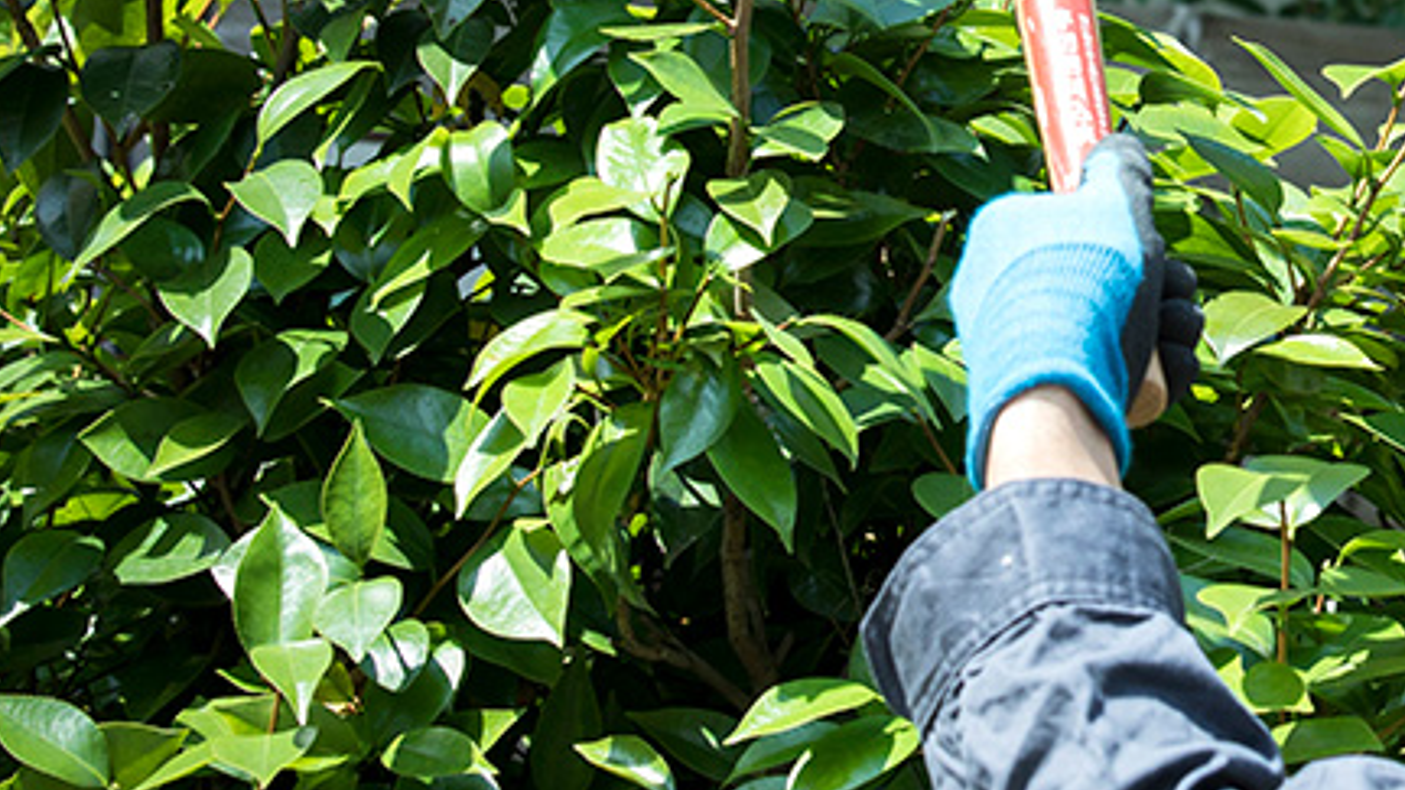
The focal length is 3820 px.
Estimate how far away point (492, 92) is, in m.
1.815
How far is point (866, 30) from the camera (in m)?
1.834
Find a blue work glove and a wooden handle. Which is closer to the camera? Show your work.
Blue work glove: at (1074, 297), depth ≈ 150.3 cm
Wooden handle: at (1058, 21), depth ≈ 167.0 cm
Comparison: 150.3 < 167.0
Answer: blue work glove
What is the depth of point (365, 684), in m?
1.681
